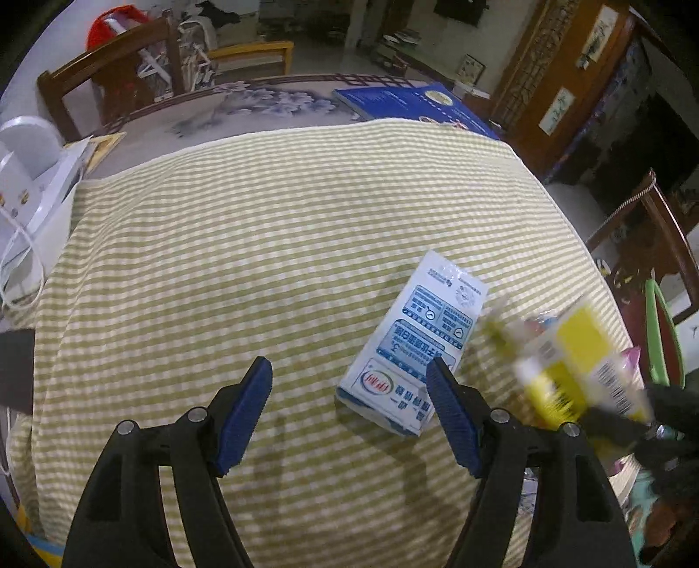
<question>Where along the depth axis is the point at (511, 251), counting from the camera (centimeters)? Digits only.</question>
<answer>24.3</answer>
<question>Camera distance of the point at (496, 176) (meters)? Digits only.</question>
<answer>0.304</answer>
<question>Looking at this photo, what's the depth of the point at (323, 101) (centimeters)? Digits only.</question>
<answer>33.2</answer>
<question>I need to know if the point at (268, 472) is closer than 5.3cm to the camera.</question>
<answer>no</answer>
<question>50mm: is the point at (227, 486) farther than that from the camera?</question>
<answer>yes</answer>
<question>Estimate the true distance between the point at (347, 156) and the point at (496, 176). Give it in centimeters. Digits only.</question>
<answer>20.8</answer>
